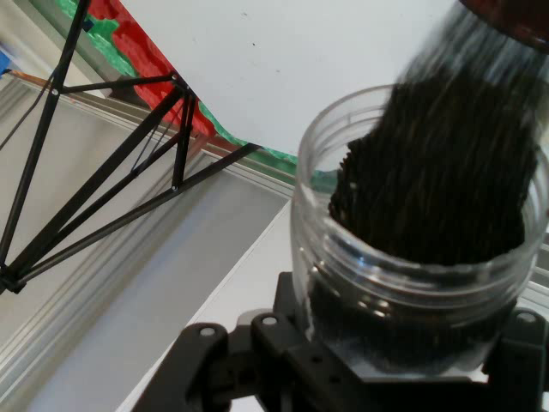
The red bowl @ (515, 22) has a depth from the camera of 21.8 centimeters.
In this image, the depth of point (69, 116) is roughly 176.0 centimeters.
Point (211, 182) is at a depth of 113.2 centimeters.
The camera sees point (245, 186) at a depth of 106.1 centimeters.
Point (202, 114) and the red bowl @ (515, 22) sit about 86.6 centimeters from each other.
